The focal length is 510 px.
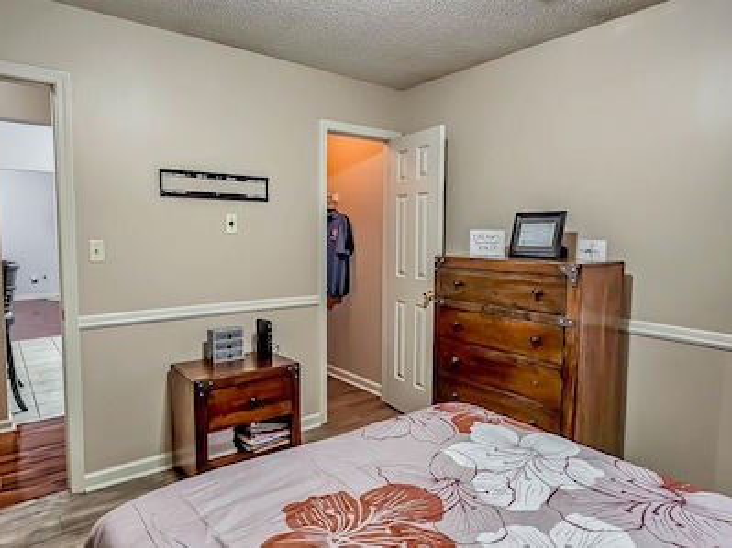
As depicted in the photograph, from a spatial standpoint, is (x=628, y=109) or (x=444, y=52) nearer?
(x=628, y=109)

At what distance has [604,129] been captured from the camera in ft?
8.19

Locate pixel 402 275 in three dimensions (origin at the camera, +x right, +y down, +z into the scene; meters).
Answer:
(0.26, 0.01, 3.54)

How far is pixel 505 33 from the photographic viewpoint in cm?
261

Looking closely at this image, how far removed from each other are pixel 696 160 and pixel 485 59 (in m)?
1.33

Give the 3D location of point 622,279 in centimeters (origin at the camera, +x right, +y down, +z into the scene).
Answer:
(124, 3, 245)

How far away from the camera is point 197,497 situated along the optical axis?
122cm

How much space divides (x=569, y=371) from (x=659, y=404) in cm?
58

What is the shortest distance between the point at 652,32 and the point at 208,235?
242 cm

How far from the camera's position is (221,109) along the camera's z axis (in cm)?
285

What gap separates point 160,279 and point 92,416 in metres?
0.76

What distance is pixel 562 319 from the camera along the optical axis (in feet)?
7.11

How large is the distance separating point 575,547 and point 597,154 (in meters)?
2.03

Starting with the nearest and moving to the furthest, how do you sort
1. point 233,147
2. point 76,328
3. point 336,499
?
point 336,499, point 76,328, point 233,147

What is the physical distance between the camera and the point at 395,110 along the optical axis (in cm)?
364

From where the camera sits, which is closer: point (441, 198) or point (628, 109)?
point (628, 109)

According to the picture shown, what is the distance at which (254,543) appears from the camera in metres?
1.03

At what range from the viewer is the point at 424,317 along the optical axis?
3.37 metres

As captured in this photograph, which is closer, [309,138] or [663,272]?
[663,272]

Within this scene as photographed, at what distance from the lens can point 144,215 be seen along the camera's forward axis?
2629 millimetres

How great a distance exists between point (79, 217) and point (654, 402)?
2.87 meters

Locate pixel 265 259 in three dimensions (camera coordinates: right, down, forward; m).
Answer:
(-0.61, -0.09, 3.09)

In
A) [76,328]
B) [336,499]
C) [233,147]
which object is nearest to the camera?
[336,499]
